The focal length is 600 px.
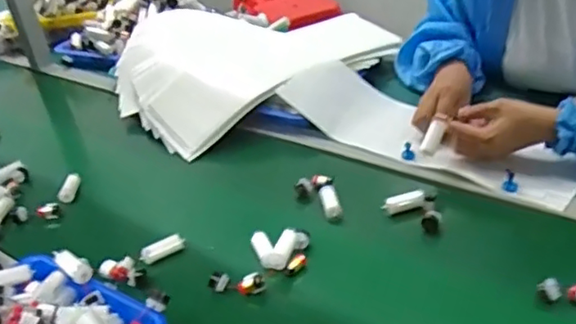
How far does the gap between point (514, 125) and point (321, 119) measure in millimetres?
316

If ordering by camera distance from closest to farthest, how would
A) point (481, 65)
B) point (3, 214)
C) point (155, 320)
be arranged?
point (155, 320) < point (3, 214) < point (481, 65)

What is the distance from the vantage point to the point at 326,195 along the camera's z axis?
2.657 ft

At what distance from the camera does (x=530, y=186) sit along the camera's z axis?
0.786 meters

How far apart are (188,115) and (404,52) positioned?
41.7 cm

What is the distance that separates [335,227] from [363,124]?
0.786 feet

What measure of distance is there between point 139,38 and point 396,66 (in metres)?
0.532

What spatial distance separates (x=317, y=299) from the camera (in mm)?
701

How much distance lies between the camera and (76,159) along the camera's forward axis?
1.603 meters

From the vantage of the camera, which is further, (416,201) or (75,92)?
(75,92)

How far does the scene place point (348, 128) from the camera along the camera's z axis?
0.977 m

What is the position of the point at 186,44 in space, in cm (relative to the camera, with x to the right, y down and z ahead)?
(-20.6, -23.8, 122.1)

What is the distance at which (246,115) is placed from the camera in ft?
3.299

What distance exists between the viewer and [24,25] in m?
1.386

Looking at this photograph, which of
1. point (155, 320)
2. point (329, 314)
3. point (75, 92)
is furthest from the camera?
point (75, 92)

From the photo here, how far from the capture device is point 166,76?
113.6 centimetres

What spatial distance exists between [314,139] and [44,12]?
0.929 meters

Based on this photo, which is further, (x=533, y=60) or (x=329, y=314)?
(x=533, y=60)

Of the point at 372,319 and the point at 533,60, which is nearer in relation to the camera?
the point at 372,319

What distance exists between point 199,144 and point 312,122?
189mm

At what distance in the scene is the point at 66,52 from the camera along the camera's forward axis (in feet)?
4.873

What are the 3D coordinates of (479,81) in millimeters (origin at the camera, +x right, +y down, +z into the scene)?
(326, -138, 1029)

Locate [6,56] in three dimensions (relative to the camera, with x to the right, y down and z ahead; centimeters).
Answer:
(-74.6, -27.8, 159.5)
